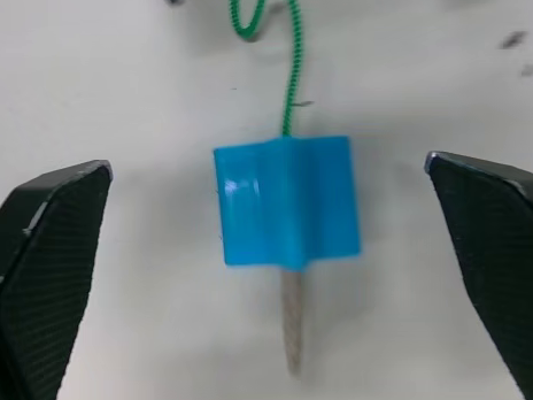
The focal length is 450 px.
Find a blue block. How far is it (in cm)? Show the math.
Location: (285, 187)
Endpoints: (221, 210), (355, 197)
Size in pixels = sqrt((355 - 221)^2 + (210 - 197)^2) = 135 px
Real size ≈ 3.3 cm
Distance from the camera = focal length * real size / size in pixels = 450 * 3.3 / 135 = 11.0 cm
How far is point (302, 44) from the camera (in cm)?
13.2
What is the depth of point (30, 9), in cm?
14.5
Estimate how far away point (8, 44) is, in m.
0.144
